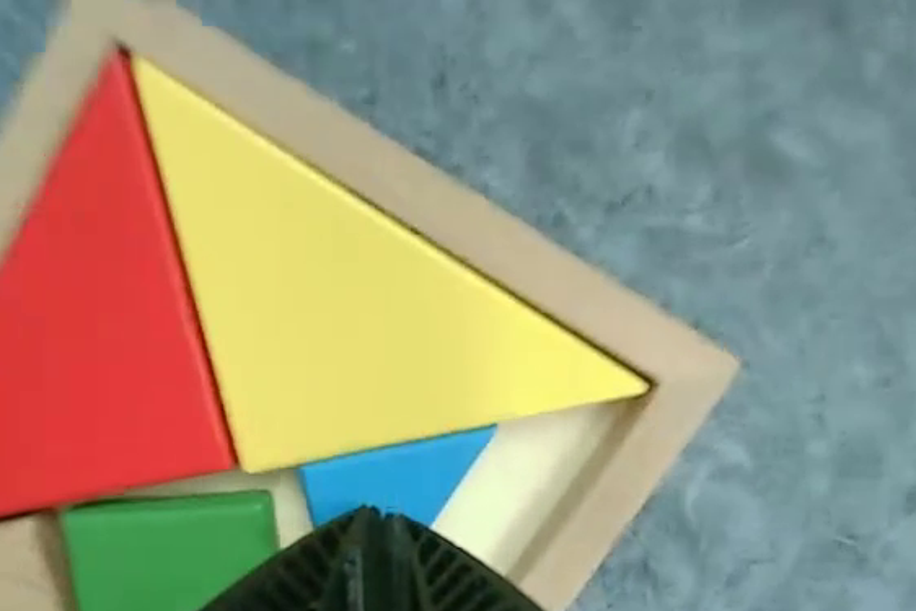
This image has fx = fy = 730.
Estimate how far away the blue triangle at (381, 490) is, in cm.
12.7
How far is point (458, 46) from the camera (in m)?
0.125
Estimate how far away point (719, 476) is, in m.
0.135
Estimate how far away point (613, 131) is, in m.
0.127
